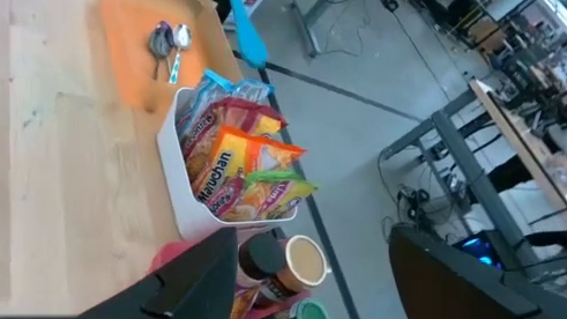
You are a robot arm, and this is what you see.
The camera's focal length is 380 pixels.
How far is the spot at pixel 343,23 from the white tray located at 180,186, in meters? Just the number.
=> 3.98
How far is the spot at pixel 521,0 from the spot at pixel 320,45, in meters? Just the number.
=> 2.56
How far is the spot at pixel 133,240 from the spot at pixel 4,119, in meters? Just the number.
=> 0.19
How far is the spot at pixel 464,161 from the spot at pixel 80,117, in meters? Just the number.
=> 2.58
